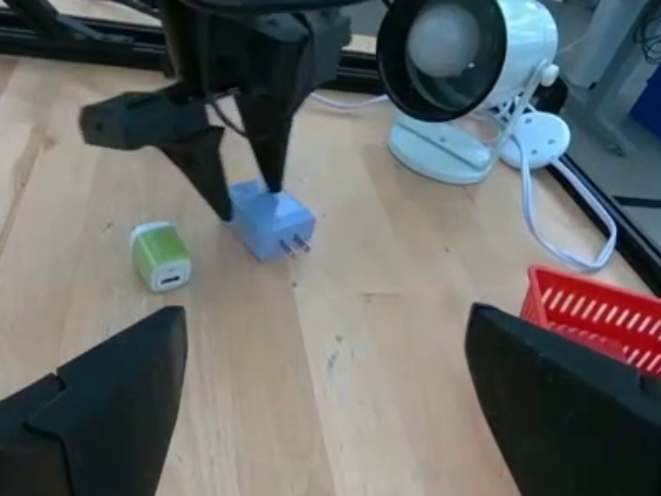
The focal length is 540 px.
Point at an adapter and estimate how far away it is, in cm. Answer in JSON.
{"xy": [274, 228], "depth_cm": 35.4}
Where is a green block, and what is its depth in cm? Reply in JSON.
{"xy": [159, 254], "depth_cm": 31.8}
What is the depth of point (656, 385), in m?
0.068
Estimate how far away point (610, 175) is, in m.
2.363
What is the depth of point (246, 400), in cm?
28.4
